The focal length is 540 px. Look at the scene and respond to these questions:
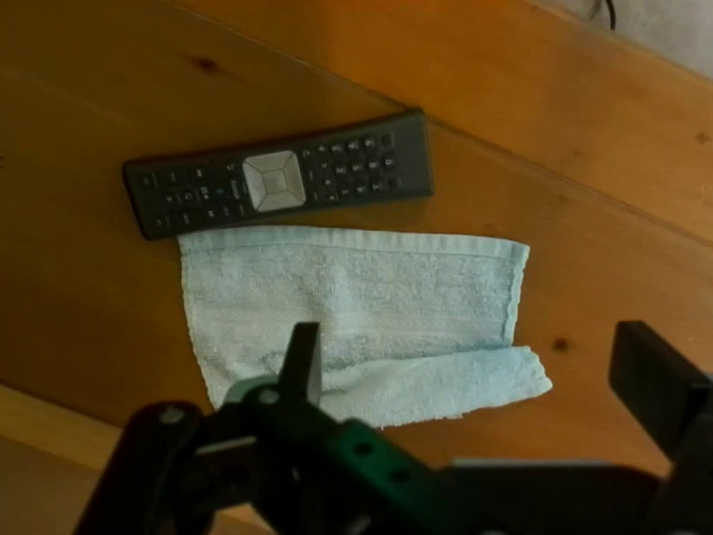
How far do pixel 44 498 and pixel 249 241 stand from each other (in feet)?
0.710

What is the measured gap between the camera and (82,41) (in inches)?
13.22

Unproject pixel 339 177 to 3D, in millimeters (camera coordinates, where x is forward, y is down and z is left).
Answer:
(326, -53, 10)

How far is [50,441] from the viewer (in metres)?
0.399

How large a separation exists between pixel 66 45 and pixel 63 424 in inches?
10.63

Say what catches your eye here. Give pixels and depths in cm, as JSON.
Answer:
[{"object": "towel", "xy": [371, 312], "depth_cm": 38.3}, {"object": "remote", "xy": [348, 167], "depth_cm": 32.6}]

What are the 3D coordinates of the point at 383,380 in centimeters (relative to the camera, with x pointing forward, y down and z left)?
(37.6, 7.8, -1.9)

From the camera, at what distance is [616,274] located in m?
0.367

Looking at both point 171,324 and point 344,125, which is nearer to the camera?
point 344,125

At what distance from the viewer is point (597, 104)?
32.9cm

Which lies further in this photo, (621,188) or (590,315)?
(590,315)

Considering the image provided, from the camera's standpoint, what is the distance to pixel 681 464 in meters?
0.085

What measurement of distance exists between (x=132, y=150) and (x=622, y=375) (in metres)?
0.319

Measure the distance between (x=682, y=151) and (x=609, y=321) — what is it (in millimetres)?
121

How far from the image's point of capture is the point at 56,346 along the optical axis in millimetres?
411

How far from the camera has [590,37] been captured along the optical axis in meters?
0.317

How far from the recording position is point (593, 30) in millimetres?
316
